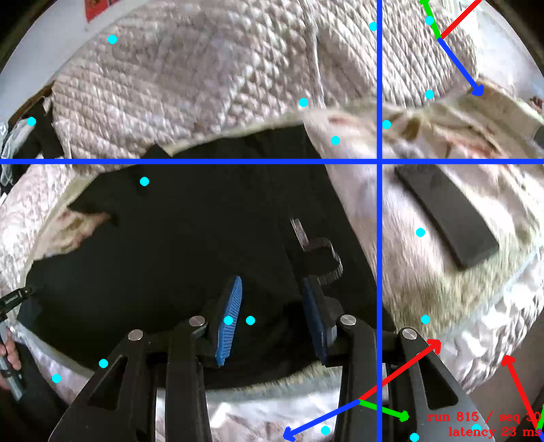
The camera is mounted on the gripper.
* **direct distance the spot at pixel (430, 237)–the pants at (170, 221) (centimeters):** 27.9
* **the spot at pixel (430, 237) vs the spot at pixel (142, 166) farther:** spot at pixel (142, 166)
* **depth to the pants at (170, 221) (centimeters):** 23.0
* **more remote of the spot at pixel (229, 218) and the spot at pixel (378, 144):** spot at pixel (378, 144)
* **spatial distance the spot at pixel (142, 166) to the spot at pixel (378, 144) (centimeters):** 42.8
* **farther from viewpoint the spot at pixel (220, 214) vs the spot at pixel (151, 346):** spot at pixel (220, 214)
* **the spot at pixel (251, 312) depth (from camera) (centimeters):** 14.0
